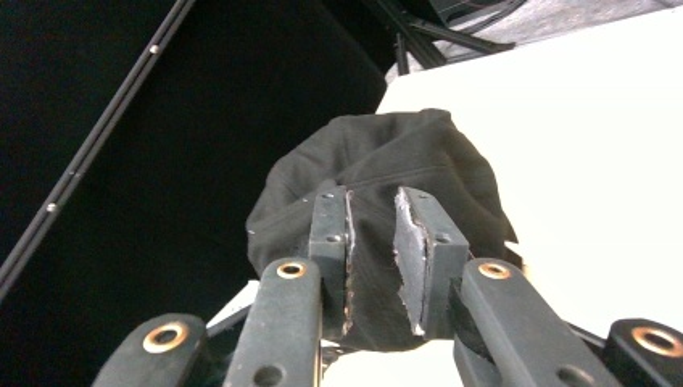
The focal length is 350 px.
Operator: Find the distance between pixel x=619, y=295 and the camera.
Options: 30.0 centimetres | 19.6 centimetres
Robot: 30.0 centimetres
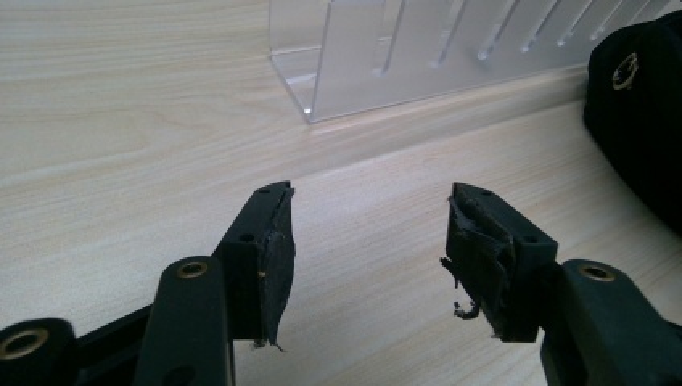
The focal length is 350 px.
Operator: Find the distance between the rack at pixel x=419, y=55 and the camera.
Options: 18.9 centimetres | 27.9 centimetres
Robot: 18.9 centimetres
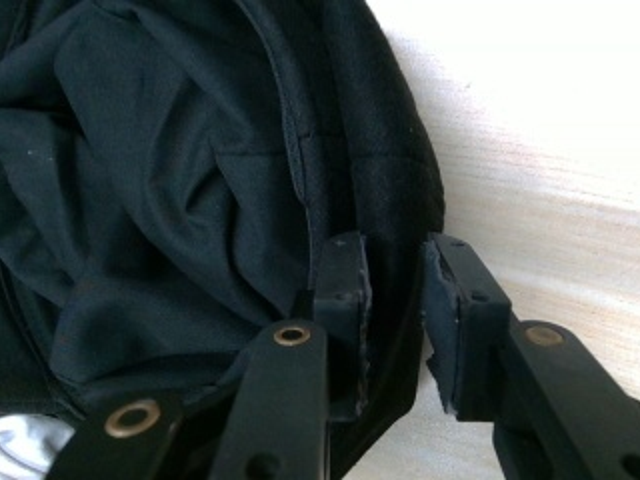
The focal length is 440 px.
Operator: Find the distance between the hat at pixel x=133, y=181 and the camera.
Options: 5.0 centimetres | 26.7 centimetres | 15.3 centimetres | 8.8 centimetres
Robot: 15.3 centimetres
